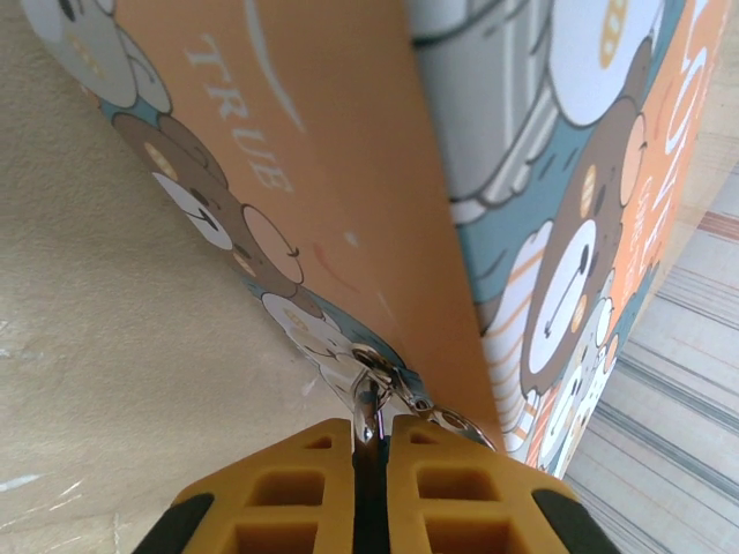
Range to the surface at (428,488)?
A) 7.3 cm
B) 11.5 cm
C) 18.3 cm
A
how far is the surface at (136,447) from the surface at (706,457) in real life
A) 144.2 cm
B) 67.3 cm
B
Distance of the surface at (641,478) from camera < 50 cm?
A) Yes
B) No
B
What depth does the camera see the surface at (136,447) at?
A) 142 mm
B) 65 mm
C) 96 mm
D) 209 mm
A
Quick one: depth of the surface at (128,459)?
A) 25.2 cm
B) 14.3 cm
B
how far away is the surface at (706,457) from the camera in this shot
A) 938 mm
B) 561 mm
B
